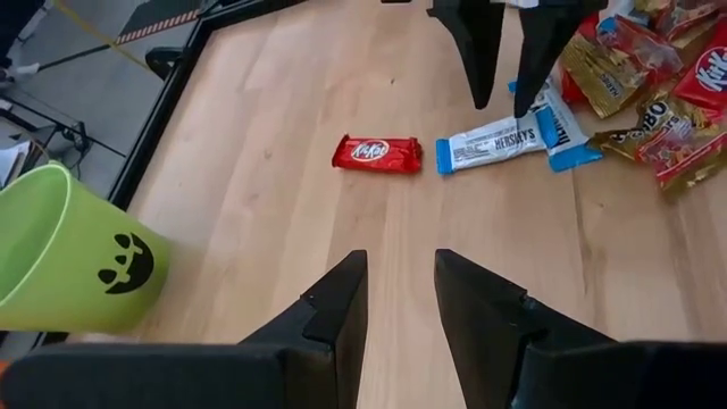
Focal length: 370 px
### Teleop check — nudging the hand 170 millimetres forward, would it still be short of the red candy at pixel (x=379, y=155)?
Yep.

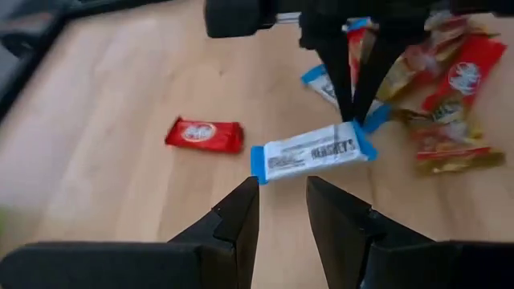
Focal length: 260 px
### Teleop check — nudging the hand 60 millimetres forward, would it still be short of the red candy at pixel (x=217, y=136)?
Yep.

